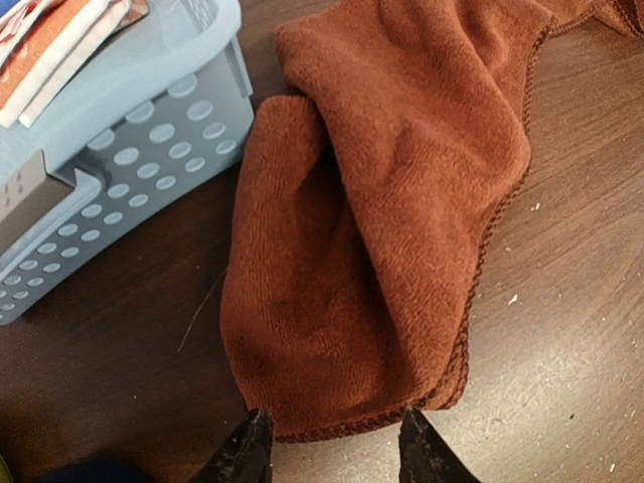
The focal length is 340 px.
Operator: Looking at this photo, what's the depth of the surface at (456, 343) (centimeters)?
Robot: Roughly 11.0 centimeters.
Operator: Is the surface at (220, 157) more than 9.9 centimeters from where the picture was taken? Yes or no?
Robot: Yes.
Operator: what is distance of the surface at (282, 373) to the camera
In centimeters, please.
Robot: Roughly 12.2 centimeters.
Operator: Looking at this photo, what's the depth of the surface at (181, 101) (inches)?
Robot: Roughly 3.5 inches.
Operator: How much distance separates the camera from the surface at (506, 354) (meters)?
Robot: Roughly 0.135 meters.
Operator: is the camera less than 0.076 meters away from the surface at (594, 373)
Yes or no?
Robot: No.
